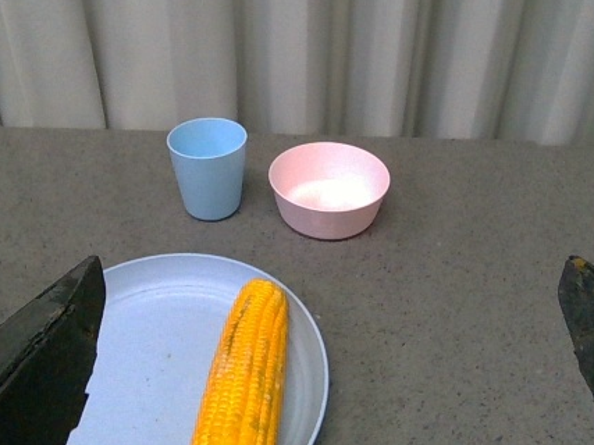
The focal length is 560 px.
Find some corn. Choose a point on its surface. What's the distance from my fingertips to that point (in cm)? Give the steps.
Where the fingertips would meet: pixel (319, 270), depth ≈ 10.0 cm
Corn: pixel (239, 413), depth ≈ 32.3 cm
Ahead = object depth − fingertip depth = 32.3 − 10.0 = 22.3 cm
Right of the fingertips ≈ -2.9 cm
Down from the fingertips ≈ 13.4 cm
Straight-line distance = √(ahead² + right² + down²) = √(22.3² + (-2.9)² + 13.4²) = 26.2 cm
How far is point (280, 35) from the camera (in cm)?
66.2
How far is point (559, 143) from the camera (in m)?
0.702
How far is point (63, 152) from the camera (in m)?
0.673
